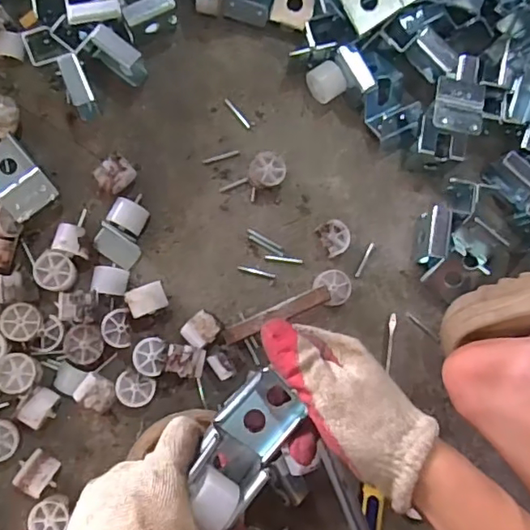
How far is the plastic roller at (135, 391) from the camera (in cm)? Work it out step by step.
Edges: (114, 387), (156, 387)
Real size ≈ 3.9 cm
Apparent size = 156 - 114 = 42 px
Focal length ≈ 550 px
Distance = focal length × real size / apparent size = 550 × 3.9 / 42 = 51.1 cm
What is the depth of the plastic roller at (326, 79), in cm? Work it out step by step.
Edges: (310, 92), (342, 72)
Real size ≈ 3.9 cm
Apparent size = √((342 - 310)² + (92 - 72)²) = 38 px
Distance = focal length × real size / apparent size = 550 × 3.9 / 38 = 56.4 cm
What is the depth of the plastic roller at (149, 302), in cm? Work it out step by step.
Edges: (127, 306), (165, 293)
Real size ≈ 3.7 cm
Apparent size = √((165 - 127)² + (306 - 293)²) = 40 px
Distance = focal length × real size / apparent size = 550 × 3.7 / 40 = 50.9 cm
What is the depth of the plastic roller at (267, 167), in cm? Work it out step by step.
Edges: (248, 169), (286, 169)
Real size ≈ 3.8 cm
Apparent size = 286 - 248 = 38 px
Distance = focal length × real size / apparent size = 550 × 3.8 / 38 = 55.0 cm
